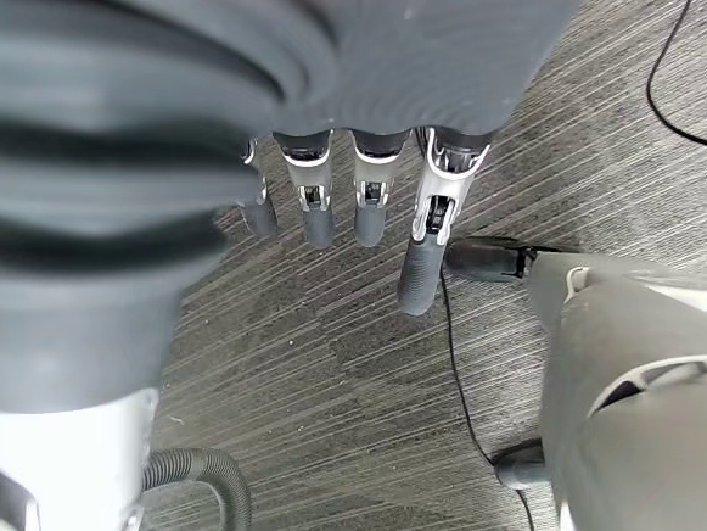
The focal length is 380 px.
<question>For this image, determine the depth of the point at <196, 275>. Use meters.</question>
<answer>0.063 m</answer>
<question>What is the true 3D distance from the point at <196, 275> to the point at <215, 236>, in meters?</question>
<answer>0.008 m</answer>
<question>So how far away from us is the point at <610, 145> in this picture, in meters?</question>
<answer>0.524 m</answer>
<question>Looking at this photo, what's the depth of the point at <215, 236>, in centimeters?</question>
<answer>6.7 cm</answer>
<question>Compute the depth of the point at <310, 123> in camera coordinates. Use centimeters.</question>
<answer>8.3 cm</answer>
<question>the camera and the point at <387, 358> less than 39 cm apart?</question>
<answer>nope</answer>
